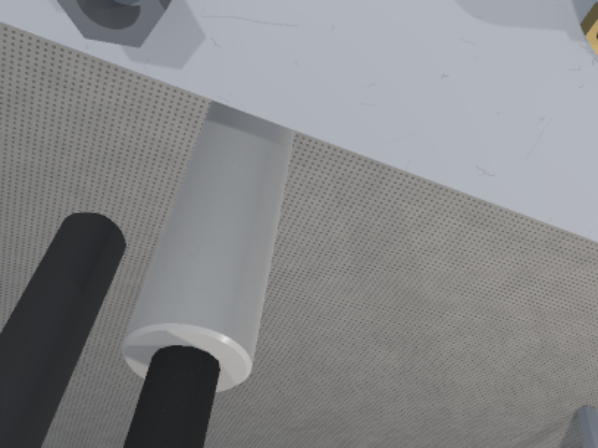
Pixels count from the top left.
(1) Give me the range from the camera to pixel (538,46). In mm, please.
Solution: It's 253 millimetres away.
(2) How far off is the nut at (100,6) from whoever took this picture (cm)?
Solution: 25.6 centimetres or so.
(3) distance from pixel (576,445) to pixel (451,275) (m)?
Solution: My estimate is 1.045 metres.
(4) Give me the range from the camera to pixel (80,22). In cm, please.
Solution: Roughly 25.0 centimetres.
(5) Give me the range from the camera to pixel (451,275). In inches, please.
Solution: Somewhere near 57.0 inches.
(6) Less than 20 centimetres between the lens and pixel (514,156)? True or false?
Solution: false
